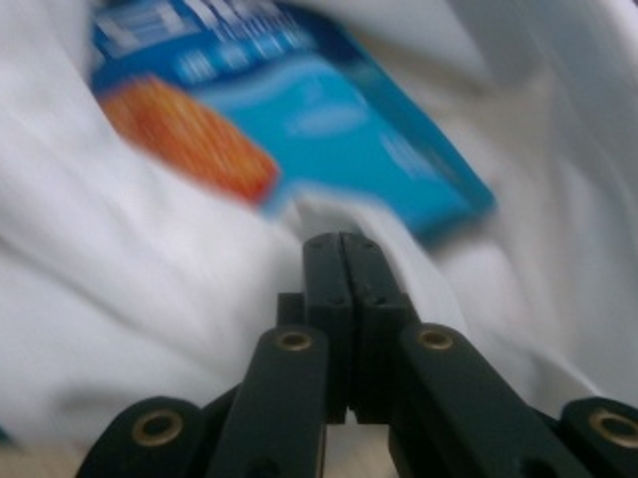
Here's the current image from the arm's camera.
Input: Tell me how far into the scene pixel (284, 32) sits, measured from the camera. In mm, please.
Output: Depth: 182 mm.
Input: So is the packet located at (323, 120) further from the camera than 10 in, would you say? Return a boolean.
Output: false
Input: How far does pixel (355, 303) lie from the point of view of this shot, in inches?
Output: Depth: 3.2 in.
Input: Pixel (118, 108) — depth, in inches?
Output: Depth: 6.0 in.
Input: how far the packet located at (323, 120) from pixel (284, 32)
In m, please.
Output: About 0.058 m.
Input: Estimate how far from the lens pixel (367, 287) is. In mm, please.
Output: About 84 mm.
